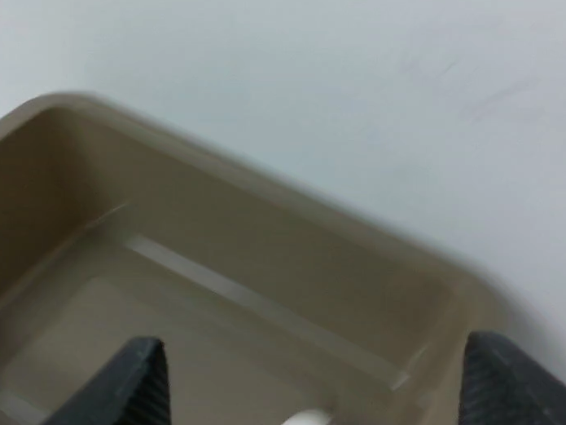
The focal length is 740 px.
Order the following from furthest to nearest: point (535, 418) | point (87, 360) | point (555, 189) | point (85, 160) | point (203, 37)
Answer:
1. point (85, 160)
2. point (87, 360)
3. point (203, 37)
4. point (555, 189)
5. point (535, 418)

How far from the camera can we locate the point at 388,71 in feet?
1.093

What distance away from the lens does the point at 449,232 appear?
38.7 cm

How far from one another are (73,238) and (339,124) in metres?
0.207

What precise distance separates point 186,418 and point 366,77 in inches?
8.19

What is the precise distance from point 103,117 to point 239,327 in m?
0.150

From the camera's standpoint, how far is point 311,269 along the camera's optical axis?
16.87 inches

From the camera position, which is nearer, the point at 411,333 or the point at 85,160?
the point at 411,333

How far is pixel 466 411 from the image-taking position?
0.117 metres

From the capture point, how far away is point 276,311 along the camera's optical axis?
449 millimetres

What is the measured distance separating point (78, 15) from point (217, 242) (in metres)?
0.158

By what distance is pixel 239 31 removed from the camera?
37.0 cm

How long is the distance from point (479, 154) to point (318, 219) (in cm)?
9.6

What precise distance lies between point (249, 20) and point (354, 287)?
16.0 cm

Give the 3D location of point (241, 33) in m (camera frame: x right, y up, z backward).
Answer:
(-0.021, 0.090, -0.370)

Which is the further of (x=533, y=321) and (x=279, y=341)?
(x=279, y=341)

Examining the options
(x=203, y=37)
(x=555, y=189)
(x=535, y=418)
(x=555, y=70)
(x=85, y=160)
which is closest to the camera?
(x=535, y=418)

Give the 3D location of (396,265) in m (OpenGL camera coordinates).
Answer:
(0.059, -0.028, -0.386)

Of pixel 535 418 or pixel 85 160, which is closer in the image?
pixel 535 418

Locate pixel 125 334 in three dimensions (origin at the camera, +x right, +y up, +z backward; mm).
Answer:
(-93, -72, -441)

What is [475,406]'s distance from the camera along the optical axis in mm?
111

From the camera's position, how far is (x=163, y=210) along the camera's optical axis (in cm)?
47.5

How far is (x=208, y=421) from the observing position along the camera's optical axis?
1.335 ft
